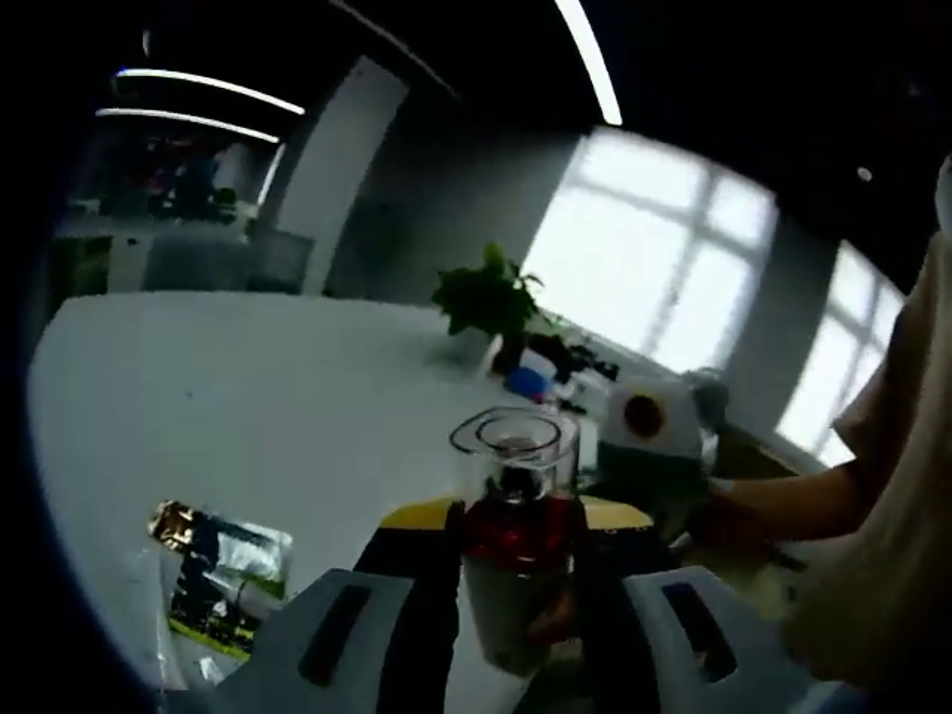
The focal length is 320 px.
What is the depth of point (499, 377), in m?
1.023
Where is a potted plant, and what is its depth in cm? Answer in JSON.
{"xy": [487, 301], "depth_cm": 96.6}
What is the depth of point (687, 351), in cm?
205.7
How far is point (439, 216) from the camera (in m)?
2.623
